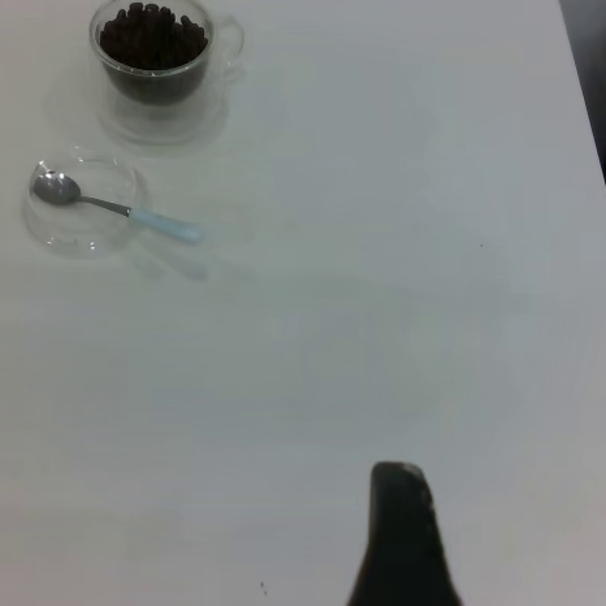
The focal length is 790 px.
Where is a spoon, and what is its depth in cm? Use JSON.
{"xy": [56, 189], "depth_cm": 56.8}
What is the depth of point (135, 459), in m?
0.470
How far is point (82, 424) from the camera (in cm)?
48.0
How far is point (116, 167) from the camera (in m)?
0.581
